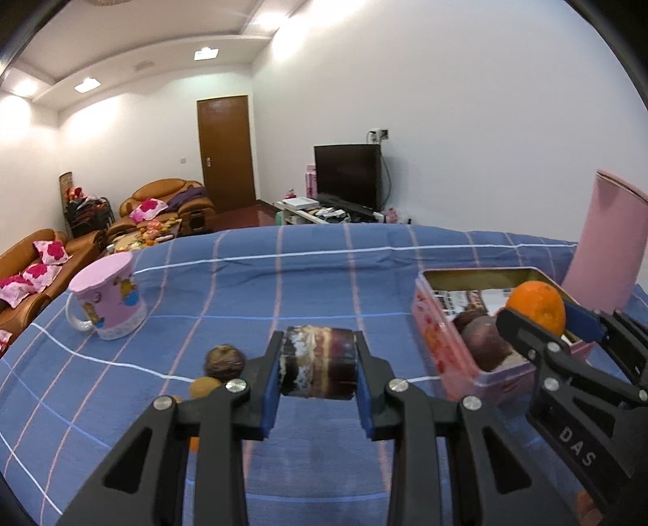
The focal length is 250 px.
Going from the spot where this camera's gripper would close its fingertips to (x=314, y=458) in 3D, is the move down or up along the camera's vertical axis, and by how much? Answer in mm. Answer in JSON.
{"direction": "down", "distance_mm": 83}

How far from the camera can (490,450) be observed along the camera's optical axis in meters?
0.046

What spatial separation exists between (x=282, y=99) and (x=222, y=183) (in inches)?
74.24

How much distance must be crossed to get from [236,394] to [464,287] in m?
0.284

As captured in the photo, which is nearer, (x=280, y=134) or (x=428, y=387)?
(x=428, y=387)

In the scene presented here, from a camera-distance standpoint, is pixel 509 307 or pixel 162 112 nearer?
pixel 509 307

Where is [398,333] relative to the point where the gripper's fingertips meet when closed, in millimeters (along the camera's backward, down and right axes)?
(-102, 22, 81)

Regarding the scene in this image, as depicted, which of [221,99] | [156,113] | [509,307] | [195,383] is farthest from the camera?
[221,99]

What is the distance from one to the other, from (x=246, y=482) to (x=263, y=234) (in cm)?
28.9

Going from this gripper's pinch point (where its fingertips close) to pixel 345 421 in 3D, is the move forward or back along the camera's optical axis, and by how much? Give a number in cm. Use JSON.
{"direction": "forward", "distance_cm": 2.4}

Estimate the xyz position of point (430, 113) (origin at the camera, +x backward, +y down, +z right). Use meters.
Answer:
(-1.052, -0.909, 0.632)

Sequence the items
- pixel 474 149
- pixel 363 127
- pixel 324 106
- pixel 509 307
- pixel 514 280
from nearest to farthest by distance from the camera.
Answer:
pixel 509 307 → pixel 514 280 → pixel 474 149 → pixel 363 127 → pixel 324 106

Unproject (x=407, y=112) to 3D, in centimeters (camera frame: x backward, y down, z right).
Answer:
(-118.6, -99.6, 55.0)

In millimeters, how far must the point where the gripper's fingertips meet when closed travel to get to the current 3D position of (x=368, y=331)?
120

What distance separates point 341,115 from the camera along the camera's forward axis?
172.1 centimetres

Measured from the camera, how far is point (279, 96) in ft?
8.390

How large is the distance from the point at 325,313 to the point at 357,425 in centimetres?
13.4

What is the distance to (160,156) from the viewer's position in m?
3.063

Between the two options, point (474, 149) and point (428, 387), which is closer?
point (428, 387)

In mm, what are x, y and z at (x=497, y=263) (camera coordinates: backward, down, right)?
(-284, -19, 256)

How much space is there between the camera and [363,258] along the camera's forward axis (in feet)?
0.984

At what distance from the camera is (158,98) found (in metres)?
2.596

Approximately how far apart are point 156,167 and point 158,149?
0.308m

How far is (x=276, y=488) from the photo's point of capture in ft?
0.357

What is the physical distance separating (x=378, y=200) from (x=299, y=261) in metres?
1.337

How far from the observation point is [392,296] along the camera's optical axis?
0.920 feet

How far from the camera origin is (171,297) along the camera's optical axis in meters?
0.298
